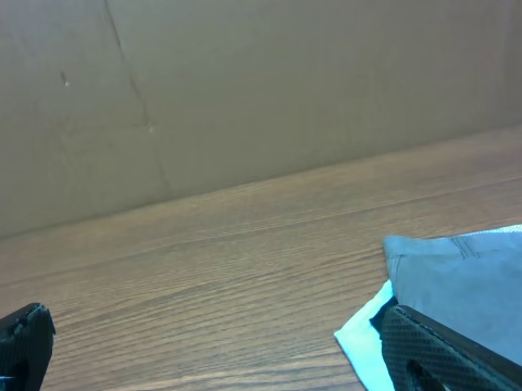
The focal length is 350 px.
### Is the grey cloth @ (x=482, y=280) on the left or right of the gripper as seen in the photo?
right

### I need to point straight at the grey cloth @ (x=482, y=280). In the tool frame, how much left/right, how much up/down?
0.236 m right, then 0.129 m down

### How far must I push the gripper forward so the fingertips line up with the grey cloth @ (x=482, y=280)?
approx. 0.182 m

